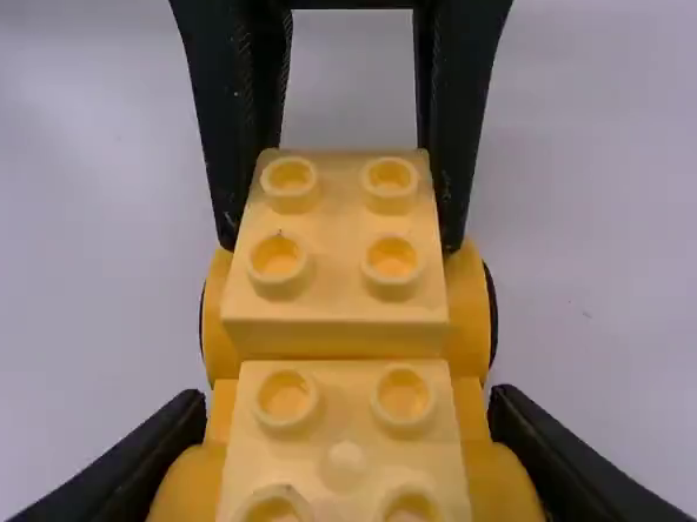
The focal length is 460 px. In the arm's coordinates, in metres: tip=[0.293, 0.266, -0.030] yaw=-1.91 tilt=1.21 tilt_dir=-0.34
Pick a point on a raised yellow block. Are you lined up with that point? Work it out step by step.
Raised yellow block: at (338, 298)
Going straight down, the gripper lands at: (352, 414)
Gap right in the image ≈ -0.001 m
Gap up in the image ≈ 0.003 m
Image right, in the arm's axes = (cos(yaw), sin(yaw)) = (cos(-1.91), sin(-1.91)) = (-0.333, -0.943)
Image up, in the arm's axes = (-sin(yaw), cos(yaw)) = (0.943, -0.333)
Move = gap right × image right + gap up × image up = -0.001 × (-0.333, -0.943) + 0.003 × (0.943, -0.333) = (0.003, 0.000) m
New position = tip + move = (0.293, 0.266) + (0.003, 0.000) = (0.296, 0.266) m
Length of the move = √(0.003² + 0.000²) = 0.003 m
Lined up (within 0.02 m)? 0.003 < 0.02, so yes
